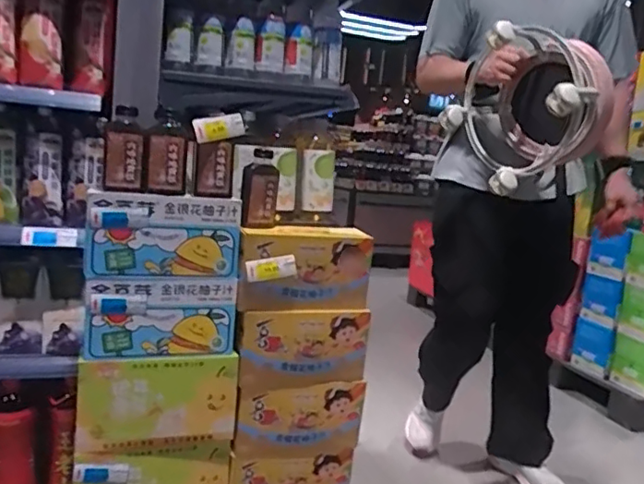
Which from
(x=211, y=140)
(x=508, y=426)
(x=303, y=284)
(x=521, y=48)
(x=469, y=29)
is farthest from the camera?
(x=508, y=426)

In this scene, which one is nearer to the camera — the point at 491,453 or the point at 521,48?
the point at 521,48

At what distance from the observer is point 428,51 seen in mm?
1604

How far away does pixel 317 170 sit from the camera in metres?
1.278

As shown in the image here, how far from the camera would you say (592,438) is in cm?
216.8

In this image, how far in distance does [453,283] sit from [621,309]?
1.103m

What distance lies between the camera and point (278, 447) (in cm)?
124.6

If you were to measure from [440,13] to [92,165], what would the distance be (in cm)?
100.3

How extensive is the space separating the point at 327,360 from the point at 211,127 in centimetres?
54.7

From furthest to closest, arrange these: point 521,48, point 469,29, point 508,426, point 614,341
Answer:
point 614,341
point 508,426
point 469,29
point 521,48

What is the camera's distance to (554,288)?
5.359 feet

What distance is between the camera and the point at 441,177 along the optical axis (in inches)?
64.19

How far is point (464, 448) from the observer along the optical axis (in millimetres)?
1916

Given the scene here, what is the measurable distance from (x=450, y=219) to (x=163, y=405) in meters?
0.921

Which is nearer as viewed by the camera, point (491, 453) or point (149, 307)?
point (149, 307)

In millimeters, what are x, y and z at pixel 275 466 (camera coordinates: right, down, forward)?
(-102, 492, 1251)

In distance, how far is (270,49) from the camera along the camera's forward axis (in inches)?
47.59

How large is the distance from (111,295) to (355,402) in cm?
57.1

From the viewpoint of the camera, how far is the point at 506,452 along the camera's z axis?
186.3 centimetres

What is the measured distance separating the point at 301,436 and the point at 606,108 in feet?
3.268

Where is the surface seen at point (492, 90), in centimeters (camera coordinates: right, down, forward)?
(43.5, -38.8, 145.8)

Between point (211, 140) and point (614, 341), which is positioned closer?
point (211, 140)

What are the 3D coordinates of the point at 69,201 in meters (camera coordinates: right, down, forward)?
(-0.557, -0.089, 1.261)
